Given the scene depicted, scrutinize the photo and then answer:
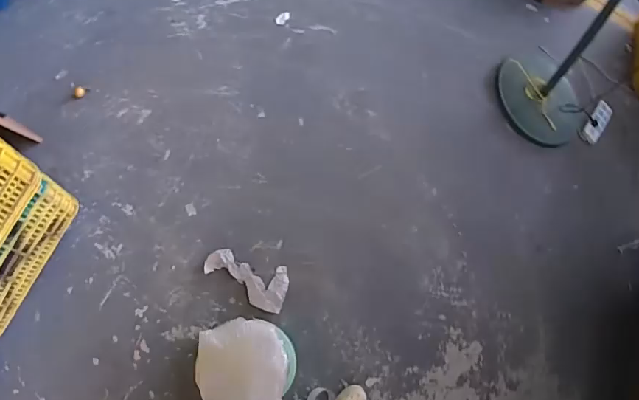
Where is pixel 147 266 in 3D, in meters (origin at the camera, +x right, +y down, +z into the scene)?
(-0.576, 0.232, 1.454)

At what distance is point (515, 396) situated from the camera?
141.9 cm

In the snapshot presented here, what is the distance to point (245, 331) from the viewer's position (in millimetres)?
1161

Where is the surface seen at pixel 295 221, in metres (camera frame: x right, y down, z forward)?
(-0.080, 0.074, 1.548)

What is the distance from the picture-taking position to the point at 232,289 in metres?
1.455

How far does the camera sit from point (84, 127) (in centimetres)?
160.8

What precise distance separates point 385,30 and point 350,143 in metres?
0.546

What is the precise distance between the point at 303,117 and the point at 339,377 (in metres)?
0.912

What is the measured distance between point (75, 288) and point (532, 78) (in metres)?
1.981

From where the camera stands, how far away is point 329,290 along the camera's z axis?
1489 millimetres

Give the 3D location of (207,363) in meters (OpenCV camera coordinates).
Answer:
(-0.275, 0.433, 1.114)

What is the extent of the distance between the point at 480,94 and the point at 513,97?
0.157 meters

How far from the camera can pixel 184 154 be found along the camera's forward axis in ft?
5.187

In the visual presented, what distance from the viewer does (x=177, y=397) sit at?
134.9 cm

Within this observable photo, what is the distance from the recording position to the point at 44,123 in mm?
1614

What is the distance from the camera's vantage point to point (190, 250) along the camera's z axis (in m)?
1.472

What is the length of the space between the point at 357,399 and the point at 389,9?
1506 millimetres
